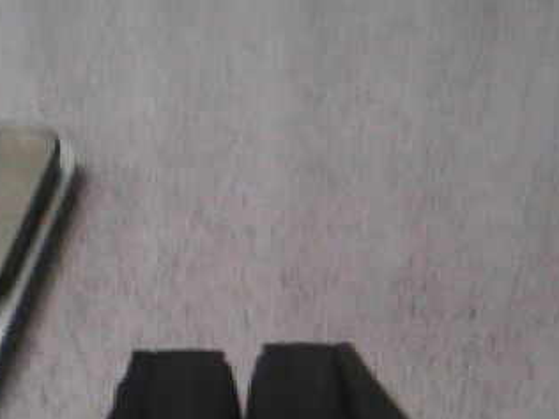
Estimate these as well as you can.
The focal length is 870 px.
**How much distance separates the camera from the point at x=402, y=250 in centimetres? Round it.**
49

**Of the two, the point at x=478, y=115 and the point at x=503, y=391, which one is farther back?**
point at x=478, y=115

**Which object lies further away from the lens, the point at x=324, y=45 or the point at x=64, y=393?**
point at x=324, y=45

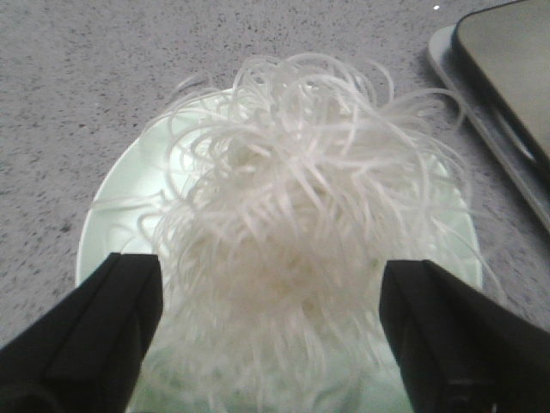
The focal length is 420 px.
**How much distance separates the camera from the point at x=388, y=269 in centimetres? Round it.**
11

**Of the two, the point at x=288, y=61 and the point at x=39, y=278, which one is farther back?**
point at x=288, y=61

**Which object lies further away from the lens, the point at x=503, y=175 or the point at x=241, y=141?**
point at x=503, y=175

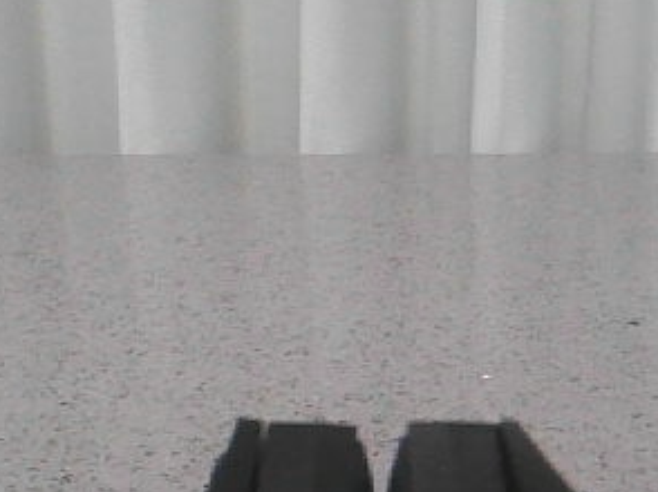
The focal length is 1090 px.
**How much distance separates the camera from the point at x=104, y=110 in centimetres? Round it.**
81

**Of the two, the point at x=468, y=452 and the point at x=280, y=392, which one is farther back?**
point at x=280, y=392

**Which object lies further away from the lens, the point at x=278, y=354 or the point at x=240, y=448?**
point at x=278, y=354

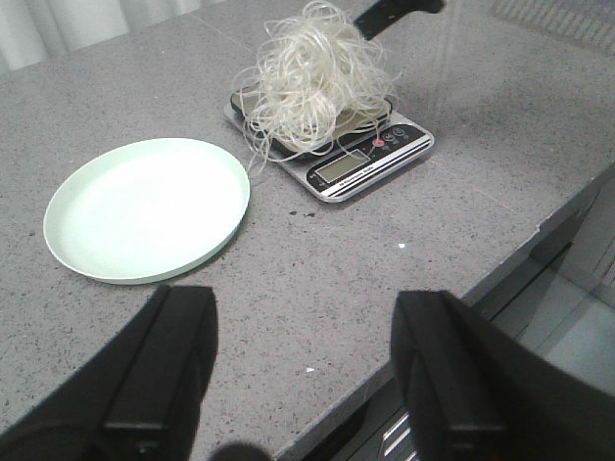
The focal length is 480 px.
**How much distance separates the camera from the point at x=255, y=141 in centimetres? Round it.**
51

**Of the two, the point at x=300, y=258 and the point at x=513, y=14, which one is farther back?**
point at x=513, y=14

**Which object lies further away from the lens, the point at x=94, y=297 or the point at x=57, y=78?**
point at x=57, y=78

